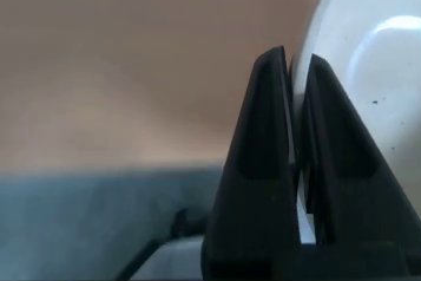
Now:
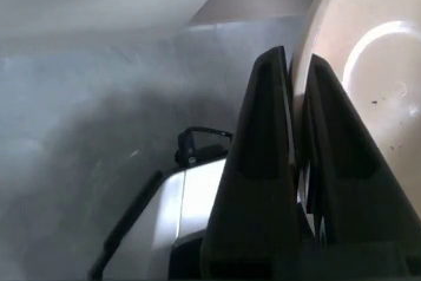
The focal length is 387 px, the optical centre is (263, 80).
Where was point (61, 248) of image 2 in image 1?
out of view
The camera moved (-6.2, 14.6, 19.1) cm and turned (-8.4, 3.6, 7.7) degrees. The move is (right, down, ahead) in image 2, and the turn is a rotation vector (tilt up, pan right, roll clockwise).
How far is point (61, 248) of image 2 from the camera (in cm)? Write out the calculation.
In image 1: out of view, so can't triangulate
Depth ~ 65.6 cm
